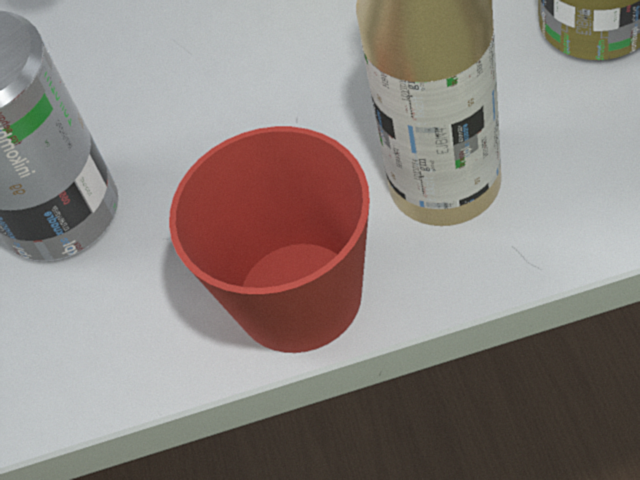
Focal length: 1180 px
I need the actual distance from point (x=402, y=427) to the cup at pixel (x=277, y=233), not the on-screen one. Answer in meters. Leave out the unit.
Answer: 0.701
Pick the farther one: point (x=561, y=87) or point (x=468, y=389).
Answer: point (x=468, y=389)
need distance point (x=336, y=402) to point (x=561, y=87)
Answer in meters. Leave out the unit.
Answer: 0.708
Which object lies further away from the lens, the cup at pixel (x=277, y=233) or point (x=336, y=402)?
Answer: point (x=336, y=402)
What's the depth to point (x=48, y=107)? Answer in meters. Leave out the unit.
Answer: 0.536
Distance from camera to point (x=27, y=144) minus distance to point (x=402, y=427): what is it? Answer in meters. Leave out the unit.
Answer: -0.708
